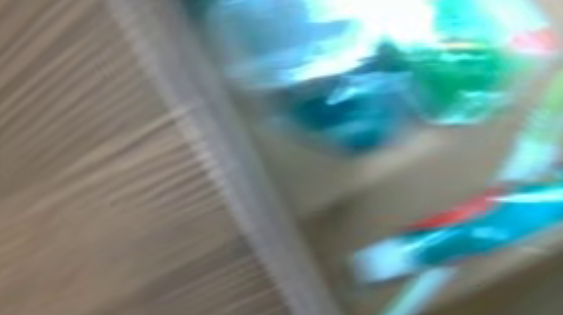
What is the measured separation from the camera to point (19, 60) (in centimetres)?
33.8

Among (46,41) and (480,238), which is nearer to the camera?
(480,238)

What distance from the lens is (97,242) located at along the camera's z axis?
0.34 m

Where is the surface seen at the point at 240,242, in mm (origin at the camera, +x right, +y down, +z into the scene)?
(-21, 43, 332)

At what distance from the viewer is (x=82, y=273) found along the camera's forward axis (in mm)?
338

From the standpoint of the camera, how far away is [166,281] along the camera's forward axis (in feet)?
1.10

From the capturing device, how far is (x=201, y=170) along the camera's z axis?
333mm

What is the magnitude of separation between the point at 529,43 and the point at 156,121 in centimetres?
18.1

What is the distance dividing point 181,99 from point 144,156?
3.5 centimetres

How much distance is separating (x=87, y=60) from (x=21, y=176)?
2.77 inches

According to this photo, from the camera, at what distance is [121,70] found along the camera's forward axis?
33.5 centimetres

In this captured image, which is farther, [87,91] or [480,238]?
[87,91]

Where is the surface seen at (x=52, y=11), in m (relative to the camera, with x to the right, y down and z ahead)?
(-0.118, -0.075, 0.337)

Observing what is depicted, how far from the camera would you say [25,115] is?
33.9 centimetres

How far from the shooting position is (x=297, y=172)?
329 millimetres

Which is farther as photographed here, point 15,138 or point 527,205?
point 15,138

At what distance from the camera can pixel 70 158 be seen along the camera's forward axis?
0.34 metres

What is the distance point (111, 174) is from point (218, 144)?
0.190 feet

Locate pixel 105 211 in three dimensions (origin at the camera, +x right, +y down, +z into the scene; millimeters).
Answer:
(-91, 28, 337)

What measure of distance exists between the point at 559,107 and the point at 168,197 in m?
0.19

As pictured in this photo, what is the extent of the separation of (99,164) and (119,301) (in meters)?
0.07
